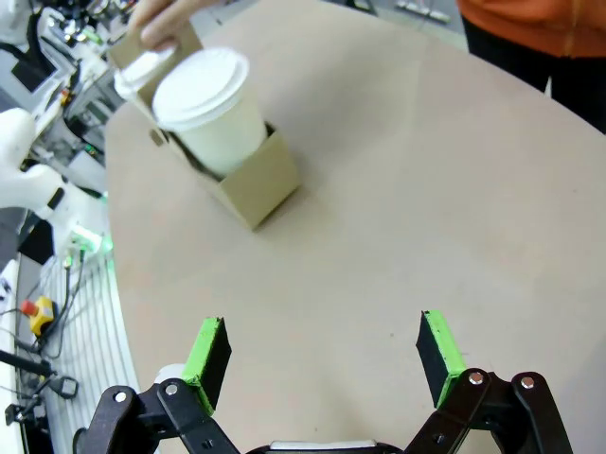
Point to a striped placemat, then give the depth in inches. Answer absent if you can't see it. absent
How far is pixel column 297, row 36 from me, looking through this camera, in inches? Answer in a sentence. From the lens, pixel column 297, row 36 is about 23.4 inches away.
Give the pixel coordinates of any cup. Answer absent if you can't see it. column 210, row 105
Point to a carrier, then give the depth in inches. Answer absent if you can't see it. column 251, row 184, 14.0 inches
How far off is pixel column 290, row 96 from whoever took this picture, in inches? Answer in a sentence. From the viewpoint of this photo, pixel column 290, row 96 is 19.7 inches away.
